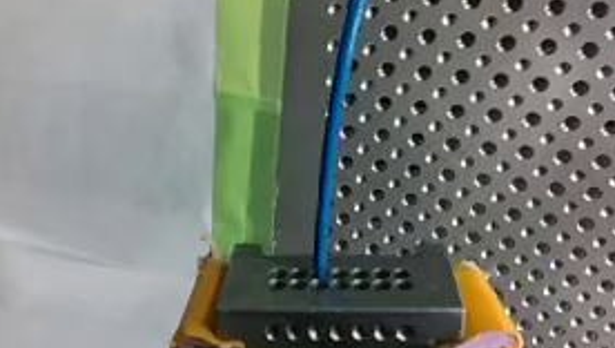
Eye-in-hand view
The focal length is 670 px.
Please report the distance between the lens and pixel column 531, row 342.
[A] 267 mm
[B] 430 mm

[B] 430 mm

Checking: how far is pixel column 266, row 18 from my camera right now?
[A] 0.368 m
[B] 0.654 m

[A] 0.368 m

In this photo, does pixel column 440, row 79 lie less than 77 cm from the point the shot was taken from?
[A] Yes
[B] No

[A] Yes

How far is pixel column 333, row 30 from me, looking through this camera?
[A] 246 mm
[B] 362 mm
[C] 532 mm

[B] 362 mm

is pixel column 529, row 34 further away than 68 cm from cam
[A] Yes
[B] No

[B] No

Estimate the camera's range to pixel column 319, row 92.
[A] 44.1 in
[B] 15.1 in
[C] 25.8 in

[B] 15.1 in

